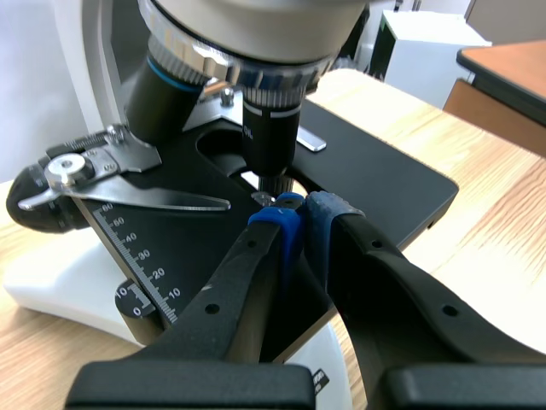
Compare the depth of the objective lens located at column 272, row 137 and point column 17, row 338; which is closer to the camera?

Pretty sure it's the objective lens located at column 272, row 137.

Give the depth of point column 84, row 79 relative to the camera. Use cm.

Looks like 17.2 centimetres.

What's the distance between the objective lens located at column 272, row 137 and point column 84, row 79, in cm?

Around 11.5 centimetres, point to point.

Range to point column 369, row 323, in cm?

Point column 369, row 323 sits about 8.8 centimetres away.

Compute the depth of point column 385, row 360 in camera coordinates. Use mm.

I'd say 81 millimetres.

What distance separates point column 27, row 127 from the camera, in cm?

Depth: 116.4 centimetres.

